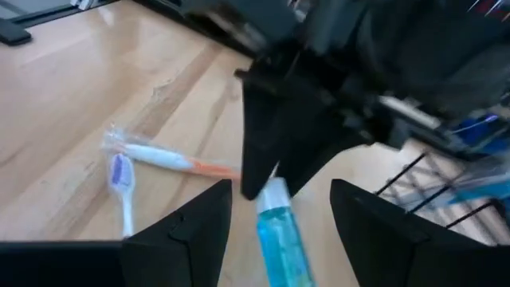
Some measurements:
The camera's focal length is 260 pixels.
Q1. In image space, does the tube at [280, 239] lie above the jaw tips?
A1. No.

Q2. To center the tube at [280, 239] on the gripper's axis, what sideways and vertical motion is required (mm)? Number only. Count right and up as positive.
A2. [3, -44]

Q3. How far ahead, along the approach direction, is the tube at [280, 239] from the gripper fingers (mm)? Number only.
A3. 19

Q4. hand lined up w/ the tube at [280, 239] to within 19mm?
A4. No.

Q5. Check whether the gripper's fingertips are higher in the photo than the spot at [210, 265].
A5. Yes.

